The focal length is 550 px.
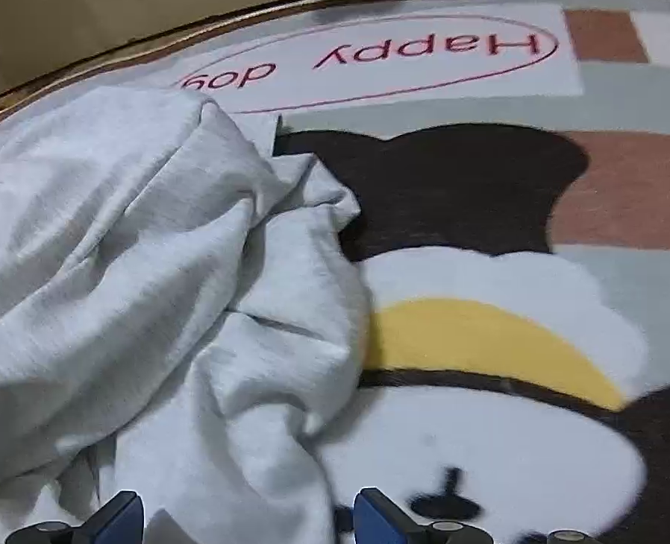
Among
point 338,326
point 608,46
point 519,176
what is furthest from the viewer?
point 608,46

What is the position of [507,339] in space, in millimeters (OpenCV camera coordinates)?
(60, 21, 184)

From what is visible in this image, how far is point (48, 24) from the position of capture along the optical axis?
53.0 cm

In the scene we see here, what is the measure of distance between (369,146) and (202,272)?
0.377 feet

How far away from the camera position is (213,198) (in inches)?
8.64

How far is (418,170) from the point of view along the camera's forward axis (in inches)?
9.84

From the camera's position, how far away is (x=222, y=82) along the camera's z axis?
0.38m

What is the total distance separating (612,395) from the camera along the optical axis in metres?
0.16

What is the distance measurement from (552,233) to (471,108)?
9.3 cm

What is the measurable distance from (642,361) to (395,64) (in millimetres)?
225

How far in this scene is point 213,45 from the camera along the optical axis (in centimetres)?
42.4

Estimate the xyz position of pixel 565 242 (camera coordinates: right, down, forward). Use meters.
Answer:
(0.089, -0.014, 0.203)

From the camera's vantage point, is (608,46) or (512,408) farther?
(608,46)

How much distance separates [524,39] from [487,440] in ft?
0.81

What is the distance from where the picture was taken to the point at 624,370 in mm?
163

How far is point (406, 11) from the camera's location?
0.36m

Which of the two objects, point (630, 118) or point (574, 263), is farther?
point (630, 118)

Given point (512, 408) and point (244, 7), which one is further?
point (244, 7)

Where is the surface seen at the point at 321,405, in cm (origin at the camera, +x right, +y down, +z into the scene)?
(-0.4, 4.4, 18.2)

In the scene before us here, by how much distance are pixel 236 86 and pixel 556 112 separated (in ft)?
0.69

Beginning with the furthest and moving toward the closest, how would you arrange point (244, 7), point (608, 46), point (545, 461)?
1. point (244, 7)
2. point (608, 46)
3. point (545, 461)

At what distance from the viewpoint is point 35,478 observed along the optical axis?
163mm
